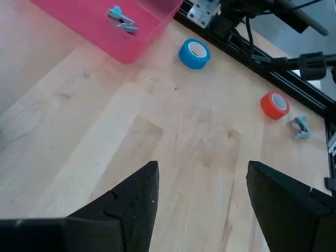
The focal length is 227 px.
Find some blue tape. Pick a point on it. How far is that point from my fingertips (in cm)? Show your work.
Where the fingertips would meet: pixel (201, 167), depth ≈ 11.0 cm
Blue tape: pixel (194, 54), depth ≈ 44.8 cm
Ahead = object depth − fingertip depth = 44.8 − 11.0 = 33.8 cm
Right of the fingertips ≈ 1.9 cm
Down from the fingertips ≈ -16.6 cm
Straight-line distance = √(ahead² + right² + down²) = √(33.8² + 1.9² + (-16.6)²) = 37.7 cm
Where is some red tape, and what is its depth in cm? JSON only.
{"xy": [274, 105], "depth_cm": 48.2}
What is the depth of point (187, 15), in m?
0.511
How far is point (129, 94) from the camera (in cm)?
36.6
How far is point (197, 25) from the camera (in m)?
0.513
